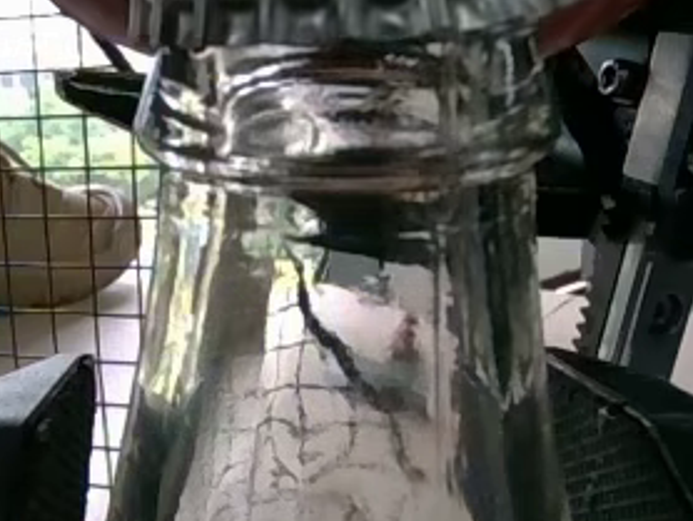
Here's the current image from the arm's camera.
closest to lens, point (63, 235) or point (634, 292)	Point (634, 292)
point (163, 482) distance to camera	7.1cm
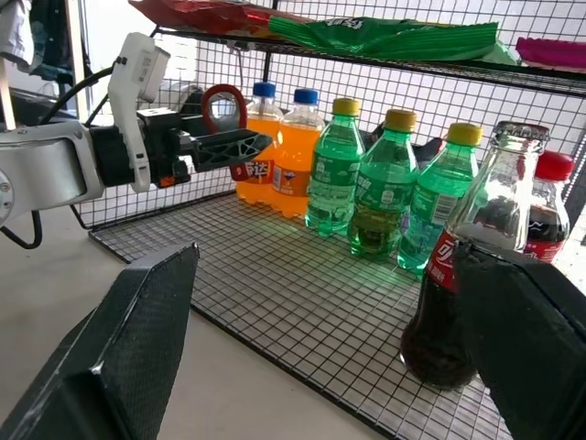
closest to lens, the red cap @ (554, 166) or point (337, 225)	The red cap @ (554, 166)
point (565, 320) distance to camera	6.2cm
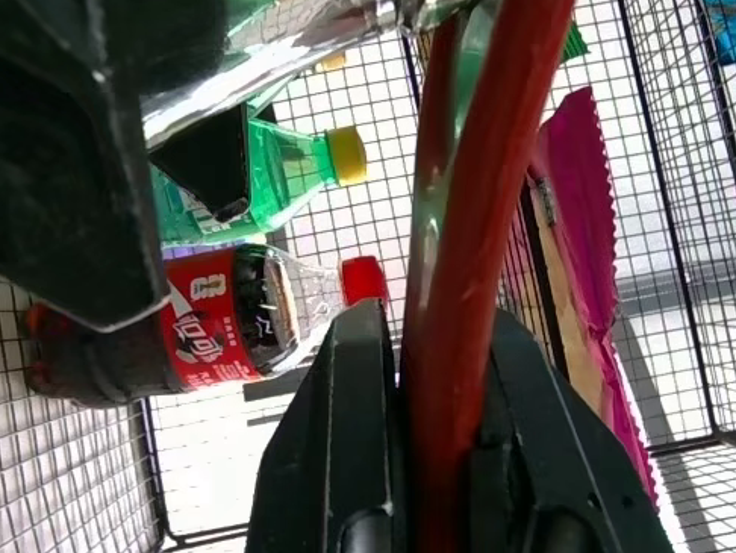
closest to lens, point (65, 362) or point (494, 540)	Point (494, 540)
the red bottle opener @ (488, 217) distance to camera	5.8cm
